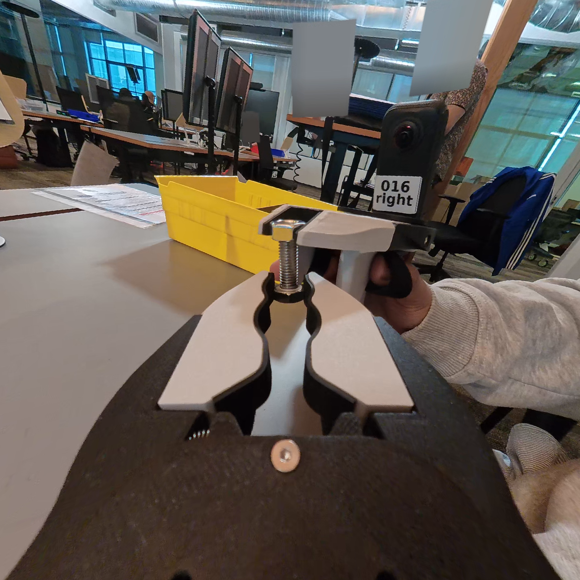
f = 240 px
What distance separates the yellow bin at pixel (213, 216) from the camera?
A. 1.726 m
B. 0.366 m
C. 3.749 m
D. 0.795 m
B
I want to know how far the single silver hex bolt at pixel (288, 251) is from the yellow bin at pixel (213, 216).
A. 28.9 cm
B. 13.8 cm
A
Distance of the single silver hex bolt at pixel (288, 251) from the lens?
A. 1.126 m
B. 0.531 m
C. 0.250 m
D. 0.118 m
D
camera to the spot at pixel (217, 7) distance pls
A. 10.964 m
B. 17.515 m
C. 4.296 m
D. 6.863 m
C
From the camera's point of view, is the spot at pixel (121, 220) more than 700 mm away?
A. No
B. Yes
A
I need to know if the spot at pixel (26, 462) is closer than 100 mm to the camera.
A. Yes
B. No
B
